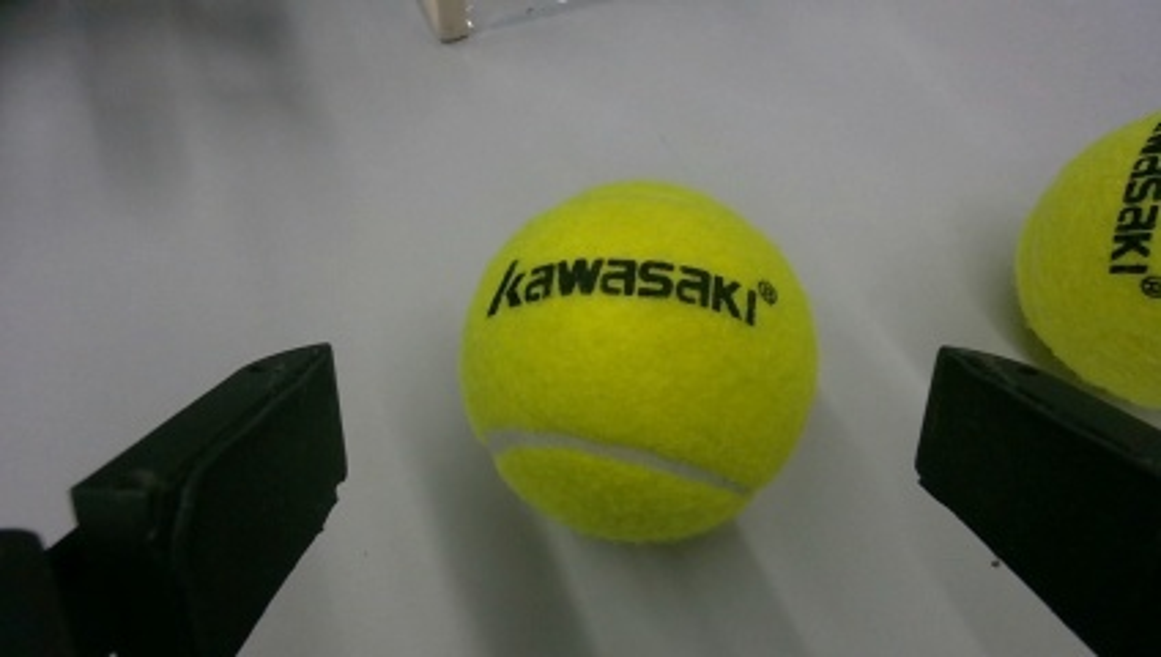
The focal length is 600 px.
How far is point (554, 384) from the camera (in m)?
0.088
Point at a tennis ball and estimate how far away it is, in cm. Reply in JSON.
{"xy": [639, 362], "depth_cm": 8.5}
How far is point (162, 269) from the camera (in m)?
0.169
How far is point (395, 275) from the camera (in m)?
0.167
